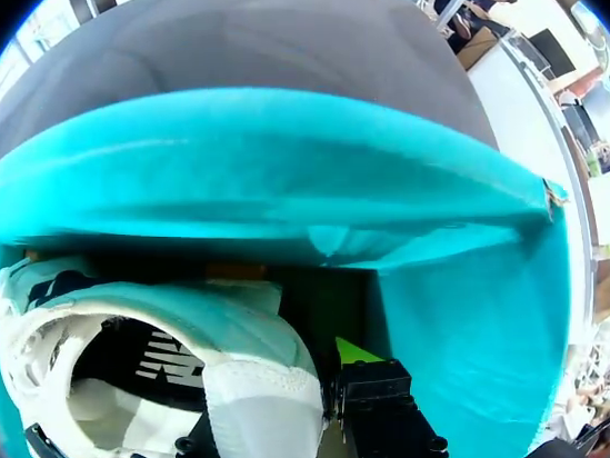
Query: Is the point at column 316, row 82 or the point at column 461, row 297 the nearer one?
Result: the point at column 461, row 297
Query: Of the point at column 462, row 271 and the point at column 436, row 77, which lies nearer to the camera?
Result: the point at column 462, row 271
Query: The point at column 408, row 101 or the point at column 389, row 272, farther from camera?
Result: the point at column 408, row 101
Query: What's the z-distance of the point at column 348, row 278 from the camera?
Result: 15.6 cm
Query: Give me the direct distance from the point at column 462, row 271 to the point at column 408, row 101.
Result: 22.3 cm
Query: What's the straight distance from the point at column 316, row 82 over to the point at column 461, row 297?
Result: 21.9 cm
